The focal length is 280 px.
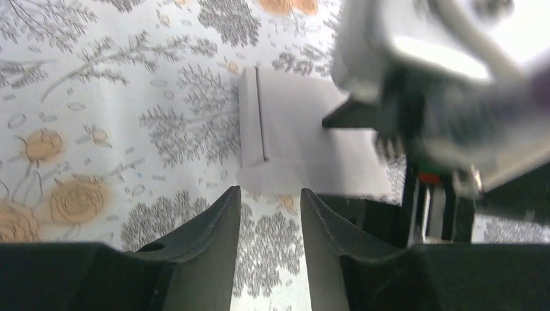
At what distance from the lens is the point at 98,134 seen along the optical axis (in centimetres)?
18.2

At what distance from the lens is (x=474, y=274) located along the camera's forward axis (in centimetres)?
3.2

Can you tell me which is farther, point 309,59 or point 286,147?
point 309,59

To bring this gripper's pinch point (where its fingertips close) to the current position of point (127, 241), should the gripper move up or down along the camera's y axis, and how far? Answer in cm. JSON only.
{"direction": "down", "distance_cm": 3.4}

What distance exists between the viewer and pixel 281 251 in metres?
0.21

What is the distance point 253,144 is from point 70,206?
12.2cm

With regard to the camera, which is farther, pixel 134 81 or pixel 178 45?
pixel 178 45

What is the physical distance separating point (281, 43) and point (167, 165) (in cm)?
16.2

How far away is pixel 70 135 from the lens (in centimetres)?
17.5

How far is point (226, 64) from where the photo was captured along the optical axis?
23.9cm

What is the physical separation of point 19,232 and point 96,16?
154 millimetres

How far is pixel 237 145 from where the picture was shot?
22.3cm

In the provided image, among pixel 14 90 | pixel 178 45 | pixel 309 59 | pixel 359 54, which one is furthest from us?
pixel 309 59

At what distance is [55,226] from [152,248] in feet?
0.43

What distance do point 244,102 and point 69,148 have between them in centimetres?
12.2

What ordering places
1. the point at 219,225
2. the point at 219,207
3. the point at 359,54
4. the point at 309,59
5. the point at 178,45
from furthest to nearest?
the point at 309,59
the point at 178,45
the point at 219,207
the point at 219,225
the point at 359,54

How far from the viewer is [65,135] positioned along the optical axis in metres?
0.17

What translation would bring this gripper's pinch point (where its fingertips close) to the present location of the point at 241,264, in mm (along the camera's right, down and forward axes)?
(-23, 58, 50)

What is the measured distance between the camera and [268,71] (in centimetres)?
22.7

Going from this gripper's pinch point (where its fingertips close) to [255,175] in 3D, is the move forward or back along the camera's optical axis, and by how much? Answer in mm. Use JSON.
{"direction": "forward", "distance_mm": 58}

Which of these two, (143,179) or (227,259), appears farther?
(143,179)

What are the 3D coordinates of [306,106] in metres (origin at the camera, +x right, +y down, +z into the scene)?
(0.025, -0.042, 0.229)

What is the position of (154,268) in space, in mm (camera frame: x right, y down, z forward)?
(-19, 18, 44)

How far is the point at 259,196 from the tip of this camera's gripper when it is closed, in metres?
0.07

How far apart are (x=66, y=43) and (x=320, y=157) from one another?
0.20m

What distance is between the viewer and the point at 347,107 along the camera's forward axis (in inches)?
7.85

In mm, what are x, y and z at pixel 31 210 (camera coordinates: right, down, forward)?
(-139, 30, 157)
